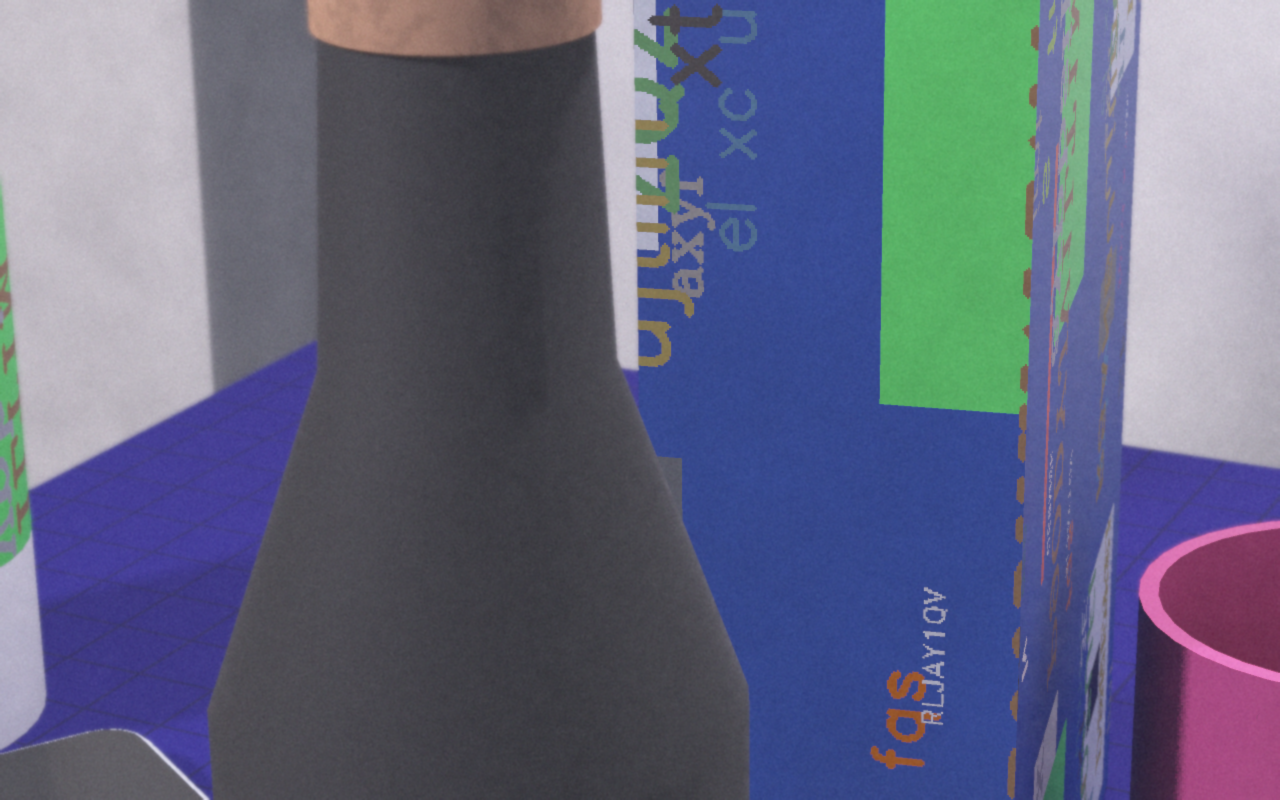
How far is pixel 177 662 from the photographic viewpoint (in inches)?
26.42

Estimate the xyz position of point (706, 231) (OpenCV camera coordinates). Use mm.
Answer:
(10, -24, 425)

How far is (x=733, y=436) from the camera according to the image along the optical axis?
434 mm

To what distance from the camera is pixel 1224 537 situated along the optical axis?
48.5 cm

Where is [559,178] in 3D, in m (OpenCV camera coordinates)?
(-0.008, -0.022, 0.298)

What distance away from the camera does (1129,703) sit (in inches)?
25.36

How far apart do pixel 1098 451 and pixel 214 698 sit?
0.25 metres

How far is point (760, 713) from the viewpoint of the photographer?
1.470ft

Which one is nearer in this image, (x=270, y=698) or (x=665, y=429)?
(x=270, y=698)

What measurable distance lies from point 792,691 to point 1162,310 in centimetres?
43.3

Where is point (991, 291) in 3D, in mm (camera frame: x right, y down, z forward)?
(50, -15, 417)

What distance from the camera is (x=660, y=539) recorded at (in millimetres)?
313

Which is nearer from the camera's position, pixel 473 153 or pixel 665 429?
pixel 473 153

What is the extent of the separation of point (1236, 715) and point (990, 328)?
2.83 inches

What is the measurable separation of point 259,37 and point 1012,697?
1.19 m

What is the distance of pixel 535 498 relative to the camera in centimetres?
30.2

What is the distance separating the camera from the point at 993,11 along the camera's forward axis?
1.325 feet

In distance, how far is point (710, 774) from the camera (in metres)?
0.31

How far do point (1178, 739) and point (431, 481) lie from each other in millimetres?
187

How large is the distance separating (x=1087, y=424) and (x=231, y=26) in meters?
1.09

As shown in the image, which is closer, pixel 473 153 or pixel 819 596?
pixel 473 153
